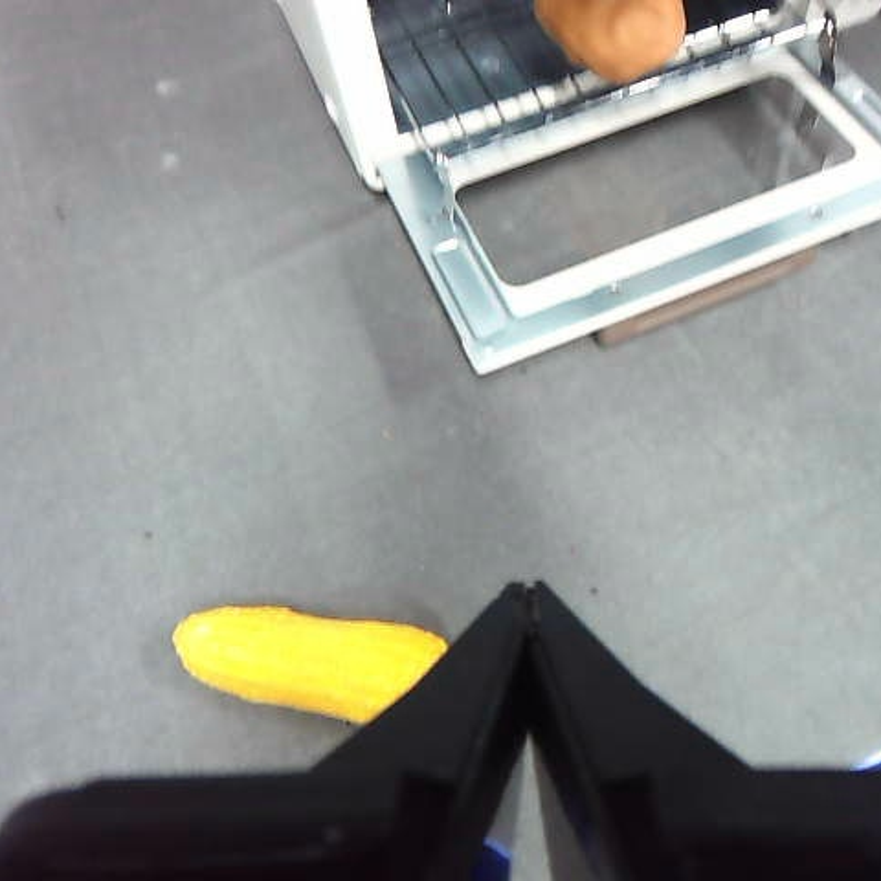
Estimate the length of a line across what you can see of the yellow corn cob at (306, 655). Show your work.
Physical span ≈ 4.3 cm
Endpoints: (299, 711), (313, 613)
Apparent span = sqrt((313 - 299)^2 + (711 - 613)^2) = 99 px
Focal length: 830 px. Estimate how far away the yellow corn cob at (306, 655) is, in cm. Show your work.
Depth = focal length * physical span / apparent span = 830 * 4.3 / 99 = 36.1 cm
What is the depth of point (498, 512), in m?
0.437
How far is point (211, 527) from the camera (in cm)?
44.1
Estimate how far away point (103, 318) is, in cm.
50.6
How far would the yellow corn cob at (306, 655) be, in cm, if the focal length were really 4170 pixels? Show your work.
Depth = focal length * physical span / apparent span = 4170 * 4.3 / 99 = 181.1 cm
